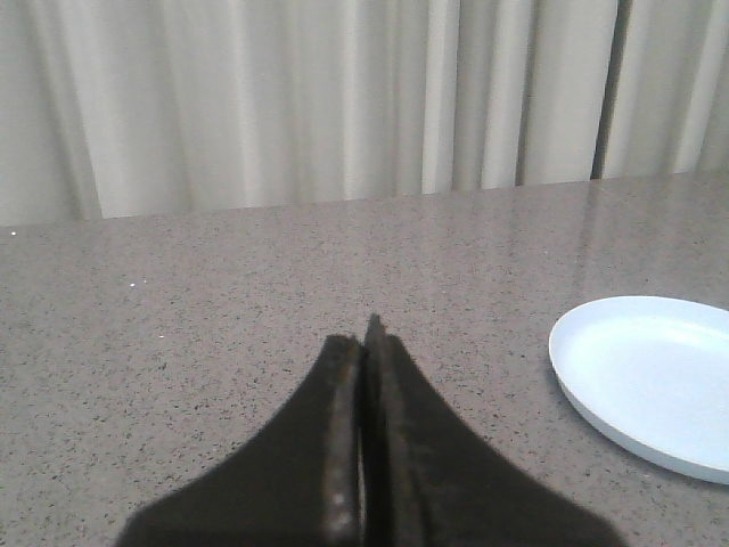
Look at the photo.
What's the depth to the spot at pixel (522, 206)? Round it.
70 cm.
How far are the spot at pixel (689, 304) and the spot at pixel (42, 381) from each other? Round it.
50 cm.
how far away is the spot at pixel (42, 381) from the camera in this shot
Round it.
41 cm.
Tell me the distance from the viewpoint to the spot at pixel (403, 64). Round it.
69 cm.
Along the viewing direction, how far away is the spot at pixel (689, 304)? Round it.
45 cm.
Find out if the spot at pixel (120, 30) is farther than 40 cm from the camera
Yep.
